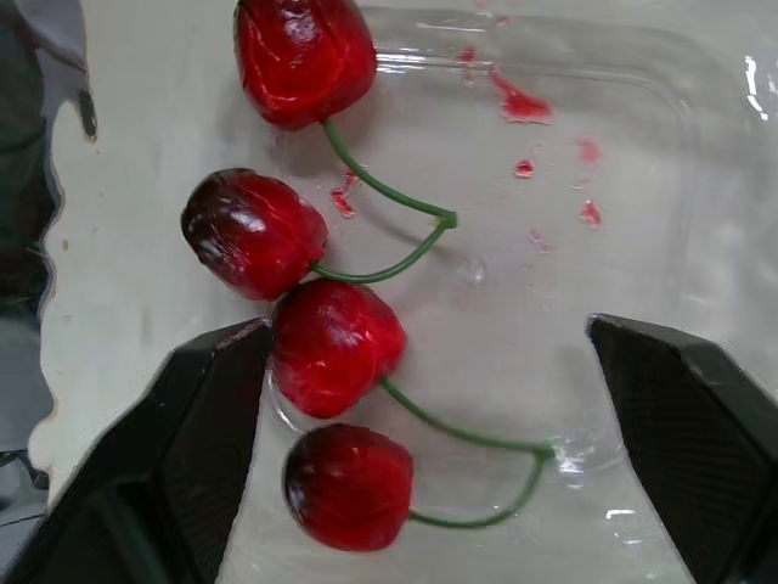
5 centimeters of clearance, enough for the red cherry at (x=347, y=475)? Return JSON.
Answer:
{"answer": true}
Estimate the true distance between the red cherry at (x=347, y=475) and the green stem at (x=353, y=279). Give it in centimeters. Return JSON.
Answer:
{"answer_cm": 4}
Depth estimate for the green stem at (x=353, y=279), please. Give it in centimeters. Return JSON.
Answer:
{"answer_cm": 11}
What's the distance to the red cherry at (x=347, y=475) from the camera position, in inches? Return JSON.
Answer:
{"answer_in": 4}
